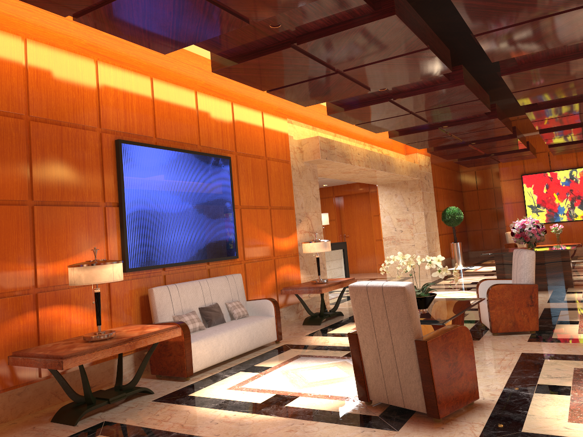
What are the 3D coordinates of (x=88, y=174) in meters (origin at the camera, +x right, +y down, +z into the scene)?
(-2.09, -0.25, 5.19)

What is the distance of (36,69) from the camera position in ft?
15.8

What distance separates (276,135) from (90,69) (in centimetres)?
365

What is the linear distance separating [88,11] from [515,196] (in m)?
16.4

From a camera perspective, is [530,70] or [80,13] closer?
[80,13]

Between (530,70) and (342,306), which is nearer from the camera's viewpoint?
(530,70)

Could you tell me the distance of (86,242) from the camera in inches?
200

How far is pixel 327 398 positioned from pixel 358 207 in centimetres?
1319

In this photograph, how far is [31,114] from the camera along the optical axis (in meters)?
4.73

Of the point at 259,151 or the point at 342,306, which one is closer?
the point at 259,151

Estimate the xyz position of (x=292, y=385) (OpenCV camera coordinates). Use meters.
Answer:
(0.01, 1.72, 4.62)

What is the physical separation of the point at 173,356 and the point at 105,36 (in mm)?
3557

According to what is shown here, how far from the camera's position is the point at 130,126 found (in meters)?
5.76

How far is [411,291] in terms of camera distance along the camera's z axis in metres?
3.50

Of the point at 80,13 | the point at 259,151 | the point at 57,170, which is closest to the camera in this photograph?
the point at 80,13

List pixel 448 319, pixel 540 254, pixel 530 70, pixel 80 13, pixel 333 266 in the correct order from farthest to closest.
pixel 333 266, pixel 540 254, pixel 530 70, pixel 448 319, pixel 80 13

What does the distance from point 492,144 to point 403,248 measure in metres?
3.82

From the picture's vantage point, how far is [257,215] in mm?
7732

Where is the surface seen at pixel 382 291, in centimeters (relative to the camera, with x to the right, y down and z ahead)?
(65, 67, 361)

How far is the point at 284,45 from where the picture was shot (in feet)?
17.1

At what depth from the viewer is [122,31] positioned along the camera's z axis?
445 cm

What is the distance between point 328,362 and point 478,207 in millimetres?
16463

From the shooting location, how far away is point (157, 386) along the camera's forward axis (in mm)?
4998
